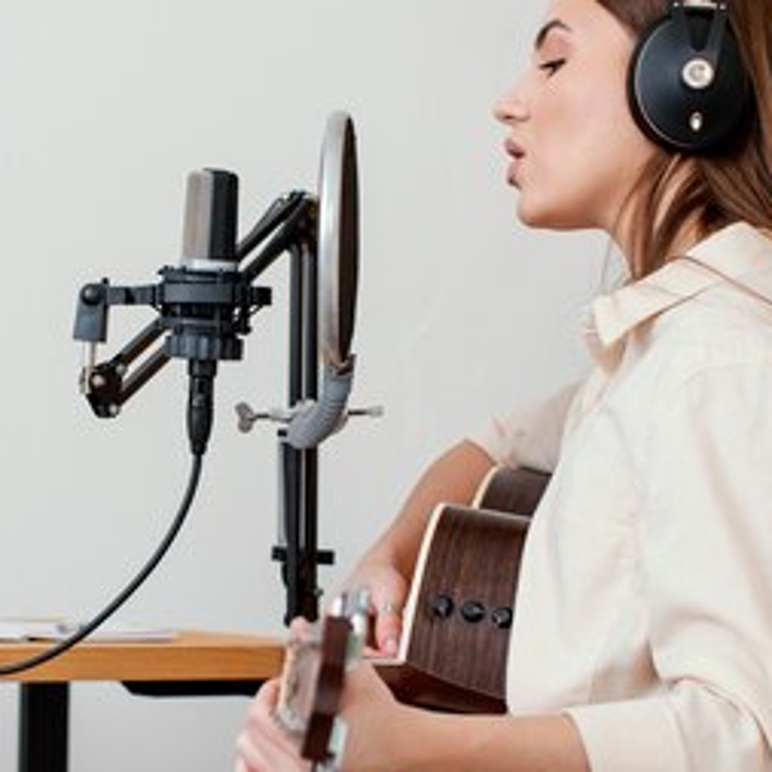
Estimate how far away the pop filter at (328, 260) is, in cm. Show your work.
Edge pixels: (351, 116), (309, 450)
Actual size across the view ≈ 23.3 cm
Apparent size = √((351 − 309)² + (450 − 116)²) = 337 px
Focal length ≈ 2360 px
Distance = focal length × actual size / apparent size = 2360 × 23.3 / 337 = 163.2 cm
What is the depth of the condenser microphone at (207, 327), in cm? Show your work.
Edge pixels: (193, 170), (202, 448)
Actual size across the view ≈ 20.7 cm
Apparent size = √((202 − 193)² + (448 − 170)²) = 278 px
Distance = focal length × actual size / apparent size = 2360 × 20.7 / 278 = 175.7 cm
